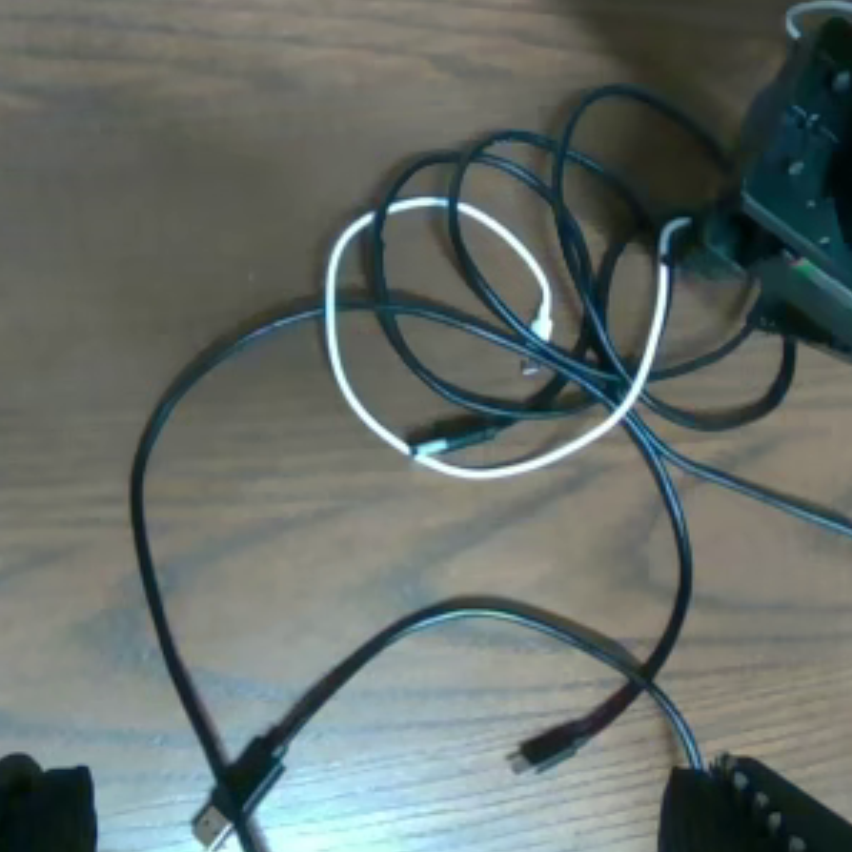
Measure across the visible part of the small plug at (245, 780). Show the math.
Real size ≈ 4.4 cm
Edges: (198, 840), (276, 744)
Size in pixels = sqrt((276 - 198)^2 + (840 - 744)^2) = 124 px
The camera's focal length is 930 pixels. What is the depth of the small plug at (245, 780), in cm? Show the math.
Depth = focal length * real size / size in pixels = 930 * 4.4 / 124 = 33.0 cm
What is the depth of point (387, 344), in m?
0.385
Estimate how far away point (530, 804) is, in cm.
36.5
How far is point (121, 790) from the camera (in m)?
0.339
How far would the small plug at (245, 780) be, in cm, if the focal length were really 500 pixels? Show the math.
Depth = focal length * real size / size in pixels = 500 * 4.4 / 124 = 17.7 cm
